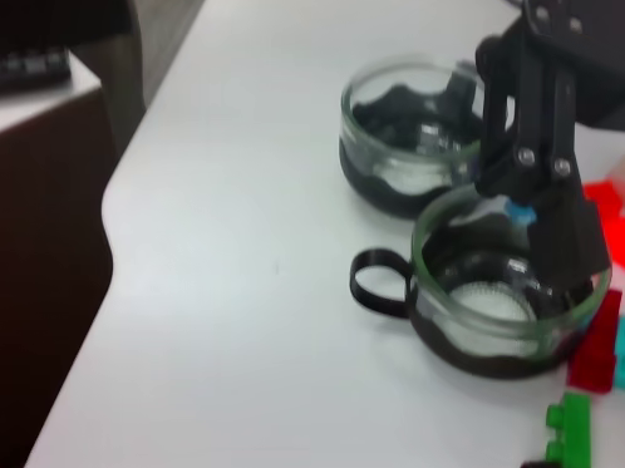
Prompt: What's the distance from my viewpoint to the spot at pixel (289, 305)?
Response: Depth: 34.0 cm.

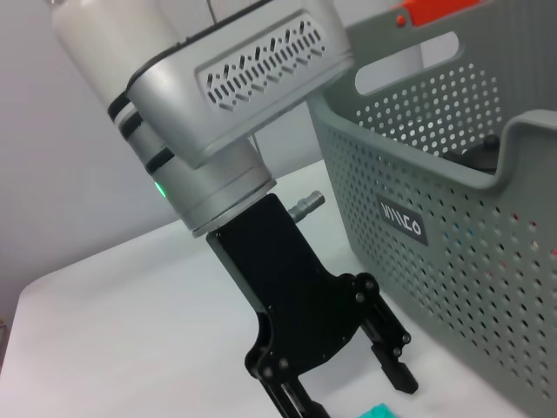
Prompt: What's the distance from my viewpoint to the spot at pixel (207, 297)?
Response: Depth: 51.8 cm.

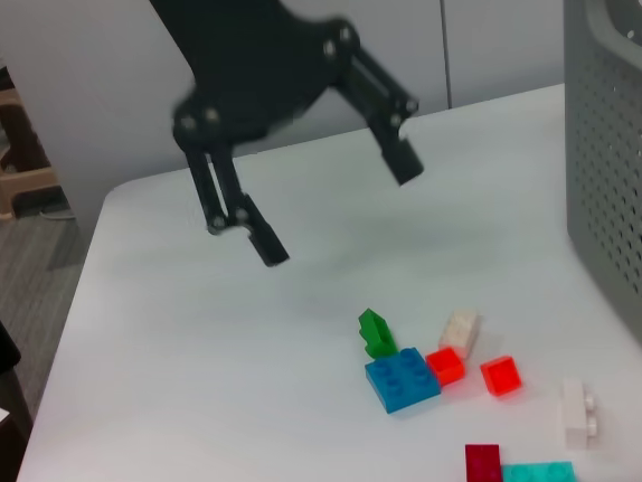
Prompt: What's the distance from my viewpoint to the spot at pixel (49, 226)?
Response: Depth: 227.4 cm.

